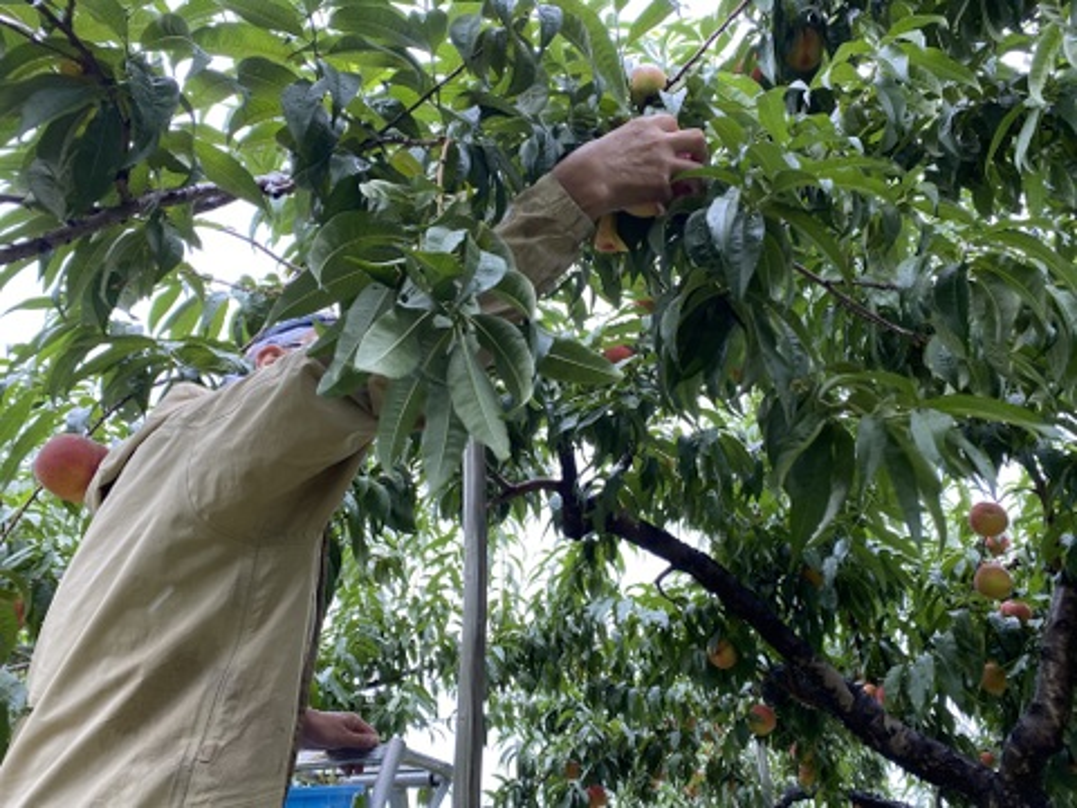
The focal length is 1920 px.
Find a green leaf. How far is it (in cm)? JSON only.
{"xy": [988, 411], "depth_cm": 181.5}
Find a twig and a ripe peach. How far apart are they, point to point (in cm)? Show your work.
Twig: pixel (860, 306), depth ≈ 221.8 cm
Ripe peach: pixel (68, 465), depth ≈ 251.9 cm
Difference in the image plane ≈ 100.9 cm
Depth difference = 251.9 − 221.8 = 30.1 cm
Distance = √(difference in the image plane² + depth difference²) = √(100.9² + 30.1²) = 105.3 cm
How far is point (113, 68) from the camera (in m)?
1.807
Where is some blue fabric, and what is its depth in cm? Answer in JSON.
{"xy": [288, 333], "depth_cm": 233.0}
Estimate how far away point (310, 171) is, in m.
1.963
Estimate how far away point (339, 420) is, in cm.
178.1
